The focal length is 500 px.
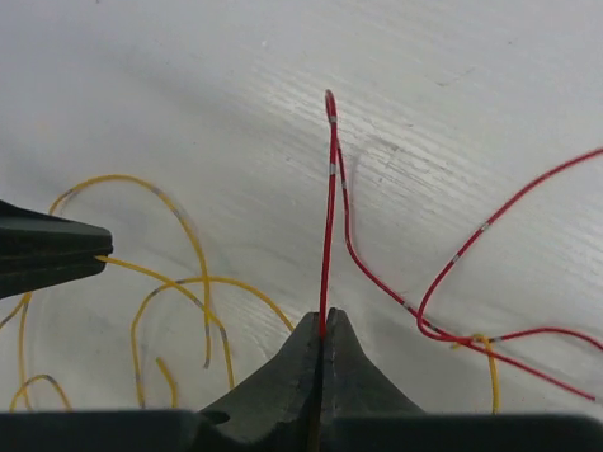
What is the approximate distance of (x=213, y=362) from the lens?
194 mm

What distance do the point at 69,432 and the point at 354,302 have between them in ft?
0.476

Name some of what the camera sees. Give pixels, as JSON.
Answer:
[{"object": "red cable", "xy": [328, 238]}]

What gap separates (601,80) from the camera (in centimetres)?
14.9

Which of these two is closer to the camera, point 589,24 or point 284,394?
point 284,394

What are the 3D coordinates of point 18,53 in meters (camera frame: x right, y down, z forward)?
(-0.124, -0.075, 0.235)

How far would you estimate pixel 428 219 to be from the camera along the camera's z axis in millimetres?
166

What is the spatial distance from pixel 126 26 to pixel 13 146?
76mm

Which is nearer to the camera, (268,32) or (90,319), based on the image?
(268,32)

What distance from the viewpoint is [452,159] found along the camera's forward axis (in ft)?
0.539

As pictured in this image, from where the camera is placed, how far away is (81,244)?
0.162m

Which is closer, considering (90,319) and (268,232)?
(268,232)

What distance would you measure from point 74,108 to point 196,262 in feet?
0.287

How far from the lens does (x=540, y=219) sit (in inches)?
6.04

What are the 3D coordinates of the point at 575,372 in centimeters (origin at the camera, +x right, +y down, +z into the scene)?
(8.6, 4.6, 14.7)

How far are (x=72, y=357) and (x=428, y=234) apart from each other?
0.521 feet

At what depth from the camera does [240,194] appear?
0.632 ft

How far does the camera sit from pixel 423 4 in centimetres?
17.0
